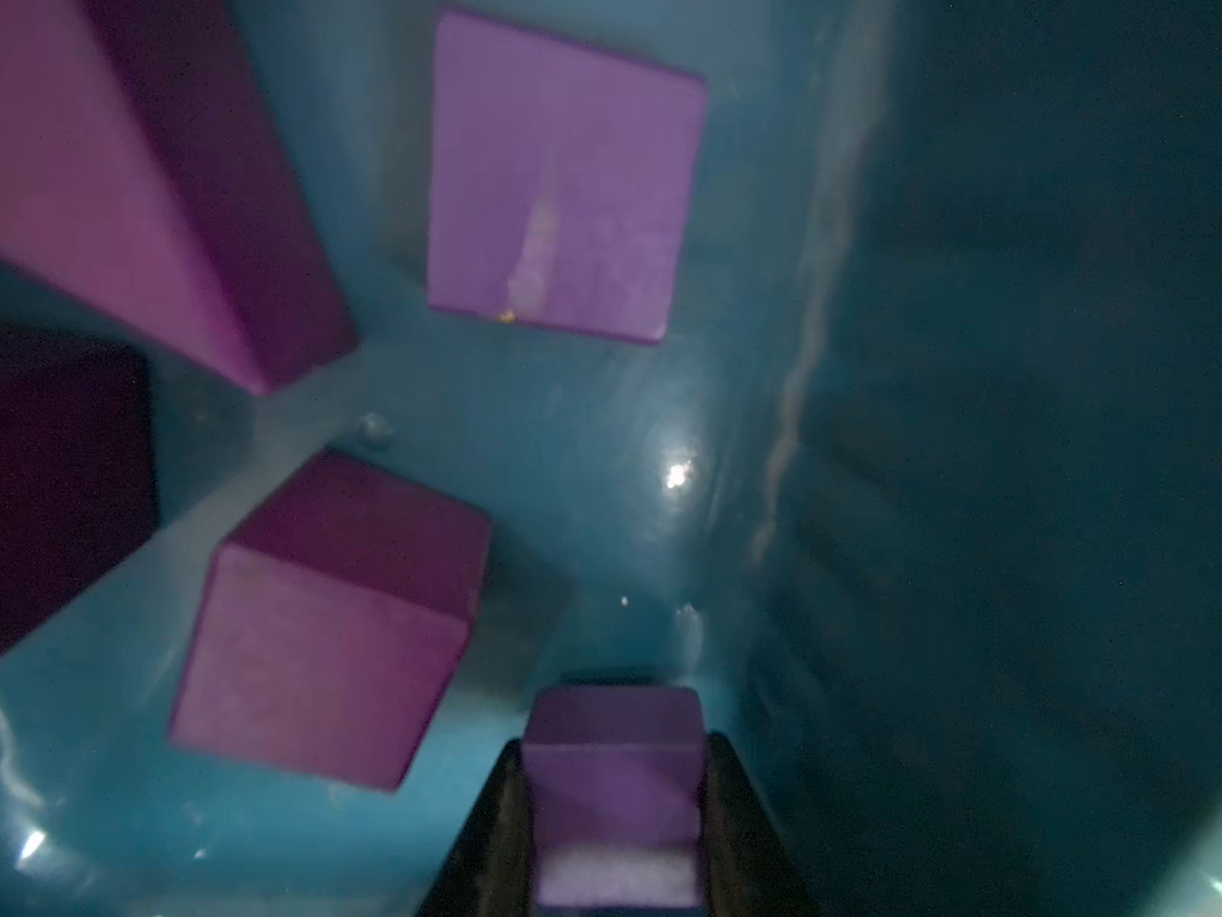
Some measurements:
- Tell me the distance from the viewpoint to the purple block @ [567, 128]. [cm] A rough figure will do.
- approx. 6 cm
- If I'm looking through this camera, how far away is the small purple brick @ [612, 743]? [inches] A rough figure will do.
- approx. 3 in
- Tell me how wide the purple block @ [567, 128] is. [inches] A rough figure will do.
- approx. 1 in
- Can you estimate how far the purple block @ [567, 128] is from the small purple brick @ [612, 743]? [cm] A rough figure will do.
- approx. 8 cm
